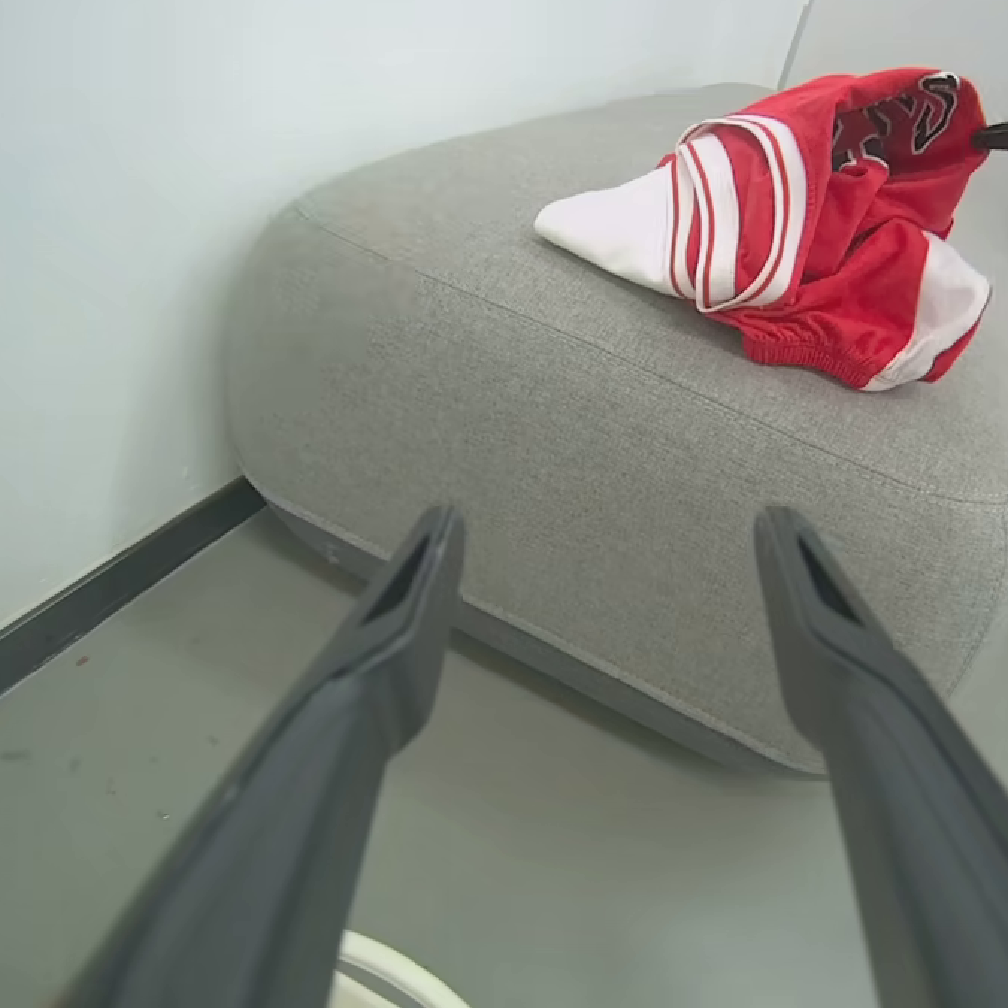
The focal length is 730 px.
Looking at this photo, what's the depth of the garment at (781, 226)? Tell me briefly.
The depth is 0.387 meters.

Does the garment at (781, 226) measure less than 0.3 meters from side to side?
Yes.

